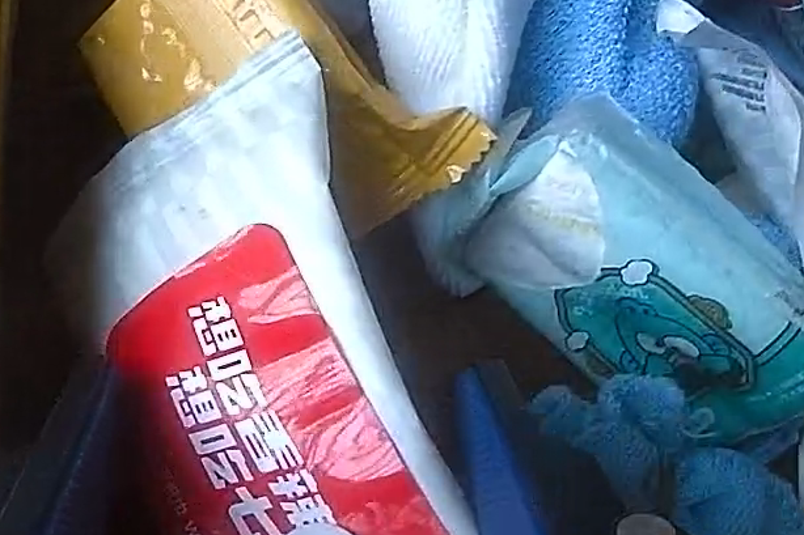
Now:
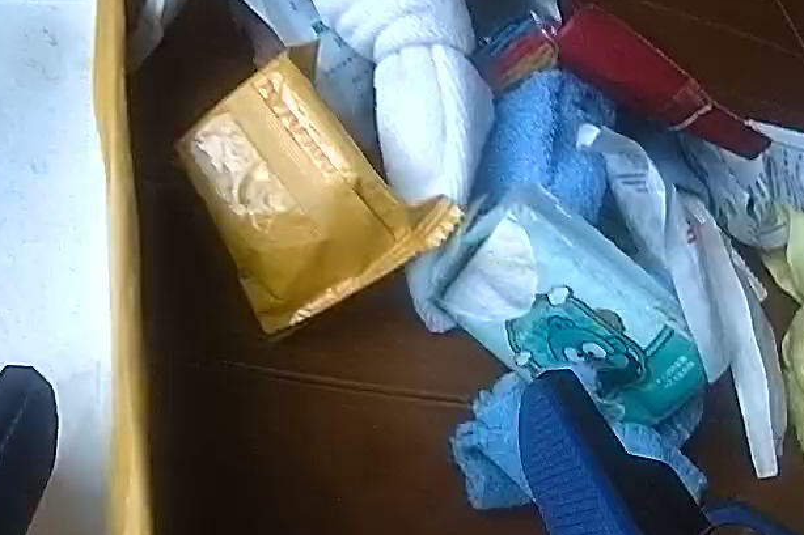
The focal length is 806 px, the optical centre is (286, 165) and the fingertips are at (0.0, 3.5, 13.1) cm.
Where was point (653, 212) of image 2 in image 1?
[772, 145]
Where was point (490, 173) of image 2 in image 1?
[533, 72]
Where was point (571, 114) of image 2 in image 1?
out of view
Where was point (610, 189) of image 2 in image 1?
[706, 95]
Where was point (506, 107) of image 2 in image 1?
out of view
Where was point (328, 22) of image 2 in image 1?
out of view
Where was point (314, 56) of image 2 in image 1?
out of view
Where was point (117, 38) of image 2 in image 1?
out of view
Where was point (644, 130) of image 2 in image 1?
[742, 6]
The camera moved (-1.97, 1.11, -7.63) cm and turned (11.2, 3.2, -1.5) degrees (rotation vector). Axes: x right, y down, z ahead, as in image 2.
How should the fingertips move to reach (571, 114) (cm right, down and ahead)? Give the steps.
Match in image 1: out of view, so can't triangulate
Depth by eye ≈ 25.3 cm
Right of the camera ≈ 9.4 cm
Down from the camera ≈ -1.7 cm
From the fingertips = (right, down, depth) − fingertips = (9.4, -1.7, 25.3) − (0.0, 3.5, 13.1) = (9.4, -5.2, 12.2) cm
If I closed now, would that point be between the fingertips? no
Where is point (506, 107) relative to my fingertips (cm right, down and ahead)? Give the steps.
Match in image 1: out of view, so can't triangulate
Depth by eye ≈ 25.8 cm
Right of the camera ≈ 7.2 cm
Down from the camera ≈ -1.9 cm
From the fingertips = (right, down, depth) − fingertips = (7.2, -1.9, 25.8) − (0.0, 3.5, 13.1) = (7.2, -5.4, 12.7) cm
If I closed now, would that point be between the fingertips? no
